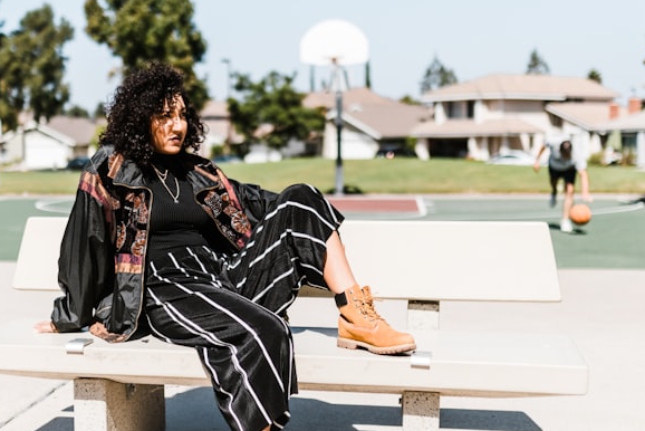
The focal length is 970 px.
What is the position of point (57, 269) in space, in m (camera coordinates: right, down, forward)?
(-1.25, 0.26, 4.50)

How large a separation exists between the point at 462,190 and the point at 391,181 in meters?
2.70

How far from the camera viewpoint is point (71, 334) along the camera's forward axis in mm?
4053

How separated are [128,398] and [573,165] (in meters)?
12.4

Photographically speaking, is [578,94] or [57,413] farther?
[578,94]

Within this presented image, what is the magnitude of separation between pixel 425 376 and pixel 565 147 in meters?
12.3

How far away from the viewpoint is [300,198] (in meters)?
3.99

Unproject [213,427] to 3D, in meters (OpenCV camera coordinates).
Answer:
(-0.55, 1.08, 4.91)

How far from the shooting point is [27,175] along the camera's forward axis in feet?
150

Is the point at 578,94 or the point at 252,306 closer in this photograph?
the point at 252,306

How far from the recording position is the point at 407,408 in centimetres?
385

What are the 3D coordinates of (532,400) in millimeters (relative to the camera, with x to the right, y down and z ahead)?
(1170, 1032, 5533)

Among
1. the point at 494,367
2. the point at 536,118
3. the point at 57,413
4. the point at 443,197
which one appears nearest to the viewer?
the point at 494,367

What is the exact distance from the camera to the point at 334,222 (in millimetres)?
4006

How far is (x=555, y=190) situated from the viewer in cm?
1789

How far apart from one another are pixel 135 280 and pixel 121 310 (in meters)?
0.14

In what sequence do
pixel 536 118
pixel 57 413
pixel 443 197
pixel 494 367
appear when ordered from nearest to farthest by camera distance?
pixel 494 367
pixel 57 413
pixel 443 197
pixel 536 118

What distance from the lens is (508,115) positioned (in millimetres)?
76349

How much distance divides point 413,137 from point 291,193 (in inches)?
3013

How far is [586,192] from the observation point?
592 inches

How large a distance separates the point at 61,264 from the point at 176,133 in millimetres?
752

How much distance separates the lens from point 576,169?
50.7 ft

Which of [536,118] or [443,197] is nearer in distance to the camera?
[443,197]
